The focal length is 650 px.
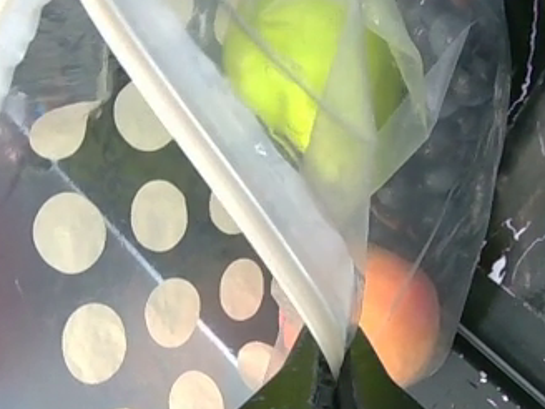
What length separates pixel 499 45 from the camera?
272mm

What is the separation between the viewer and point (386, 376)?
10.3 centimetres

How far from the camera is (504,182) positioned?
288 mm

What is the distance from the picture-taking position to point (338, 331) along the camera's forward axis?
0.385 feet

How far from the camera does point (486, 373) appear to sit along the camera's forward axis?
310 millimetres

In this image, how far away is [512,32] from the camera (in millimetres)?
275

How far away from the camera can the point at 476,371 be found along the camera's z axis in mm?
314
